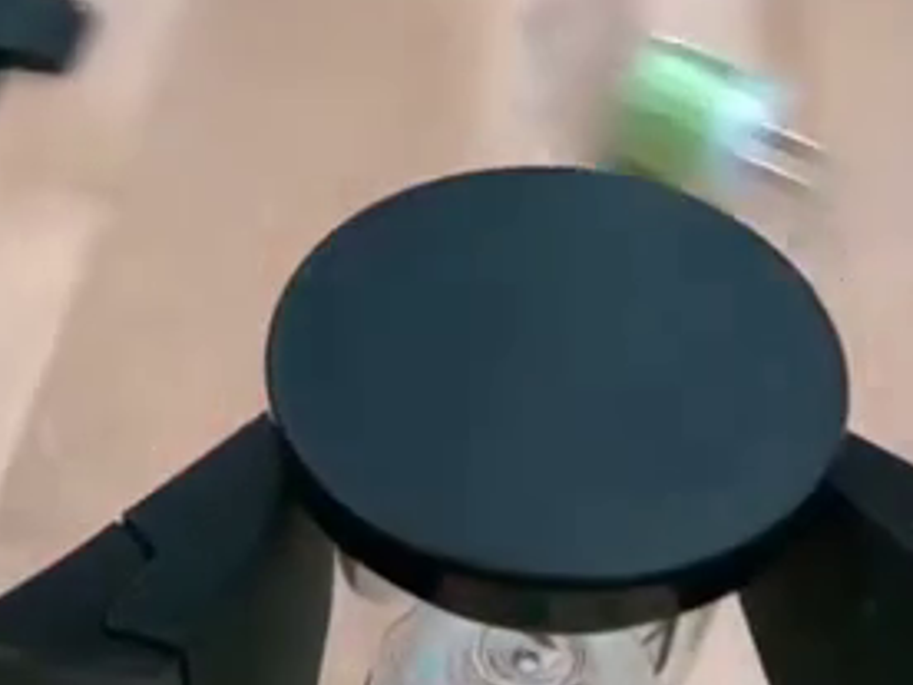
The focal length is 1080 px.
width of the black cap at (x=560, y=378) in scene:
4.4cm
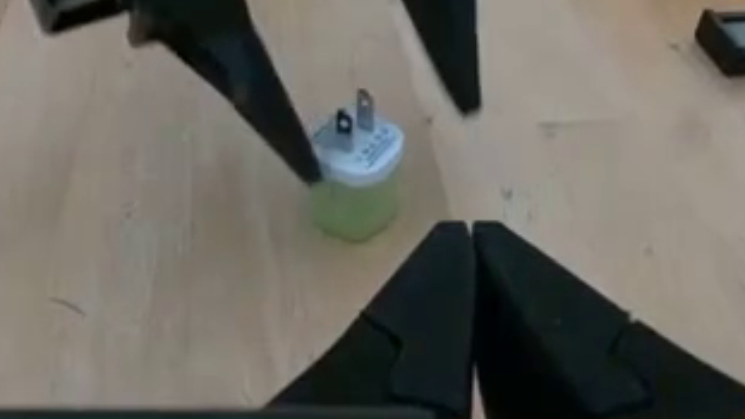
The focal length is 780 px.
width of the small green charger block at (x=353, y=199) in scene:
2.5cm
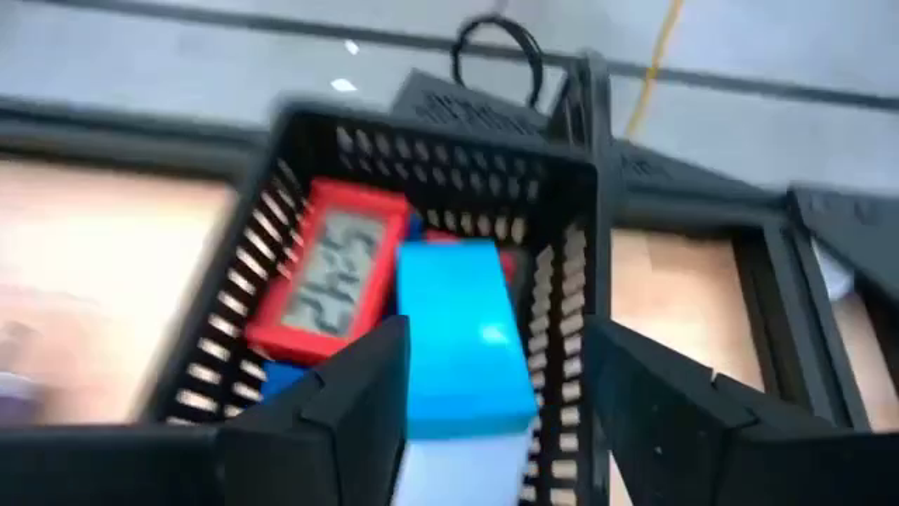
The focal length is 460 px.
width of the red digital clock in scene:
3.3cm
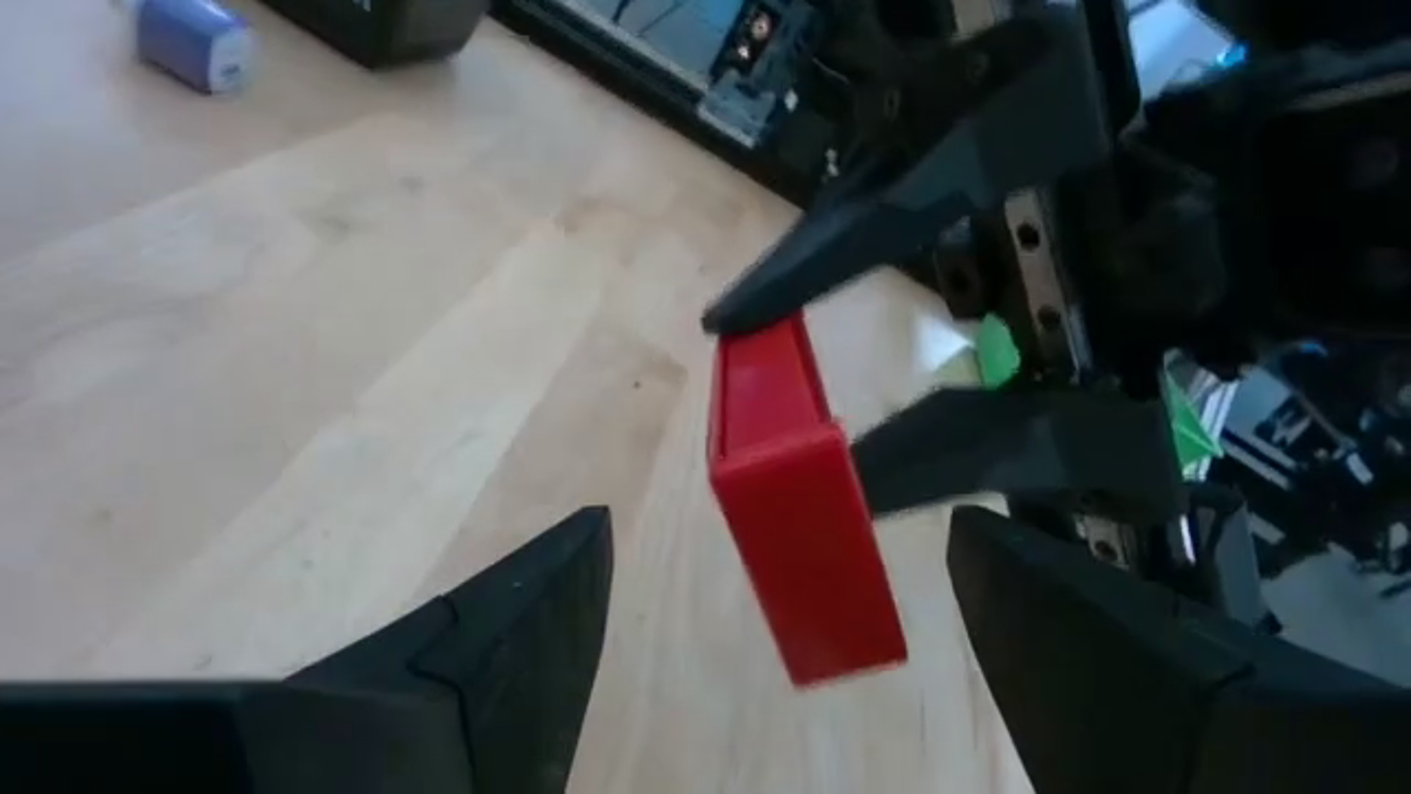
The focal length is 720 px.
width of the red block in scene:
1.4cm
